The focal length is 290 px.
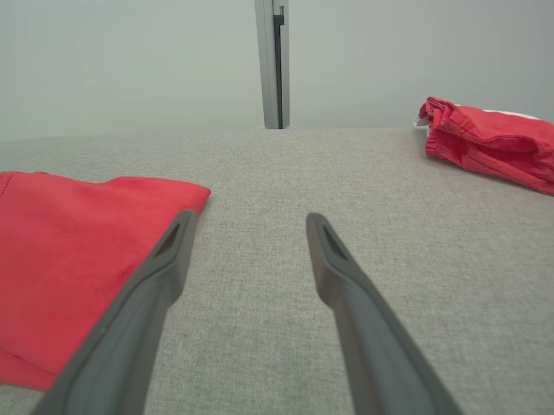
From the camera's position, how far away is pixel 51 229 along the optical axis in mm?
201

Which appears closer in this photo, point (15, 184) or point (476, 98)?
point (15, 184)

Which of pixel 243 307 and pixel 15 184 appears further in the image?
pixel 15 184

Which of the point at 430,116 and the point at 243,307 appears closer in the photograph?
the point at 243,307

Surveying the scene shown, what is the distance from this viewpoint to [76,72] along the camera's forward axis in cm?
70.0

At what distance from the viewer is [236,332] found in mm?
166

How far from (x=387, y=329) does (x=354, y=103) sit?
67.7 centimetres

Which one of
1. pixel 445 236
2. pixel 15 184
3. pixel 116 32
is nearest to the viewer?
pixel 445 236

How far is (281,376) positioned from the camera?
0.489 feet

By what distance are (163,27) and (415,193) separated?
651 millimetres

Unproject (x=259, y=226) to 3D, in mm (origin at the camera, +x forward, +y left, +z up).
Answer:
(232, 15, -16)

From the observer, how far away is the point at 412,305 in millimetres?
177

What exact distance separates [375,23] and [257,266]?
0.588 meters

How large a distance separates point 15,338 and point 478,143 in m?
0.384

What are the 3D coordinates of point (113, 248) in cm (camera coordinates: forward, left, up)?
(18.3, 11.1, -2.8)

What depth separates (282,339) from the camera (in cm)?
16.3

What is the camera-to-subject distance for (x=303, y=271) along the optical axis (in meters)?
0.196

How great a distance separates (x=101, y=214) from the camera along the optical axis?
0.205 meters

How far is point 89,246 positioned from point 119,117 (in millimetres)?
716

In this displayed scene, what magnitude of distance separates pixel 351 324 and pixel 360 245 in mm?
149

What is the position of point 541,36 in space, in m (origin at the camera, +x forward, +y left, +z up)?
(0.543, -0.501, 0.324)

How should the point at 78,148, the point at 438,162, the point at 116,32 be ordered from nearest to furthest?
the point at 438,162, the point at 78,148, the point at 116,32

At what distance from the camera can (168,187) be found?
0.776ft
